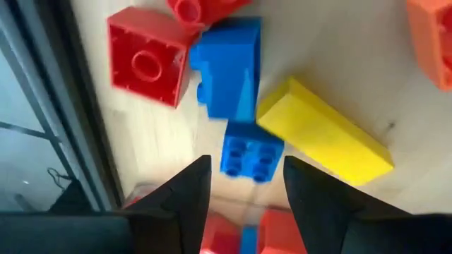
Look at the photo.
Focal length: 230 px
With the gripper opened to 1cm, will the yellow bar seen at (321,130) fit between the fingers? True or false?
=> false
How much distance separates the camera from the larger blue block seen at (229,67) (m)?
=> about 0.075m
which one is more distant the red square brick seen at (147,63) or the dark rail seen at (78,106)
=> the dark rail
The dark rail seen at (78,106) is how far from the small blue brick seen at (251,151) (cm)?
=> about 10.1cm
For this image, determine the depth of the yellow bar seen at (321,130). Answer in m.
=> about 0.108m
